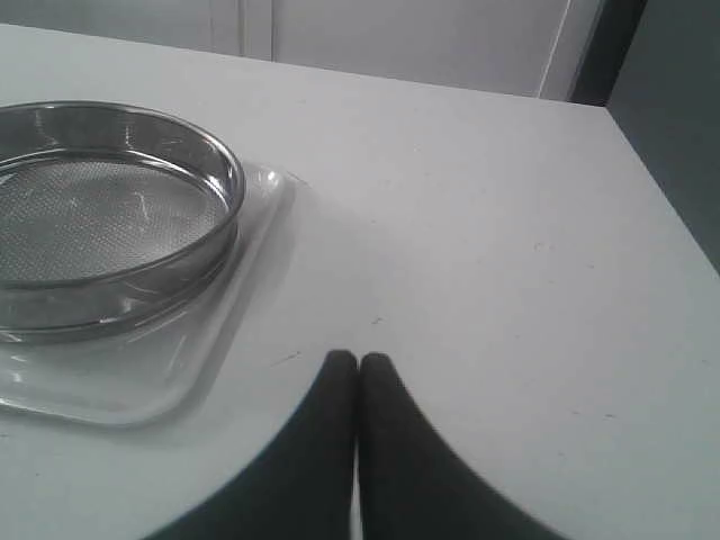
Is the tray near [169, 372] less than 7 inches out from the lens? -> no
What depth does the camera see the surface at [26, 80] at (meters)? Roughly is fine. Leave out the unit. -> 0.58
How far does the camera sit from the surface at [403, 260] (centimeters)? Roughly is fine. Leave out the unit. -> 40
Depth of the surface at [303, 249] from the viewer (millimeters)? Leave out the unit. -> 403
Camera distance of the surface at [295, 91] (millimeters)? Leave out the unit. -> 629
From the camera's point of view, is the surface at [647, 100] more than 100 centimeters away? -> no
